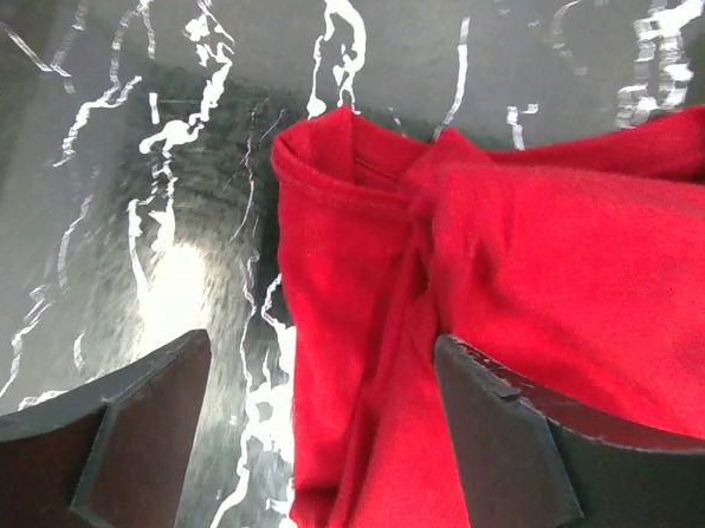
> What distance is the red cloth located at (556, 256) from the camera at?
14.0 cm
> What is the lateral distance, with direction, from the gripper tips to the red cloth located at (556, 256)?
Right by 7.1 cm
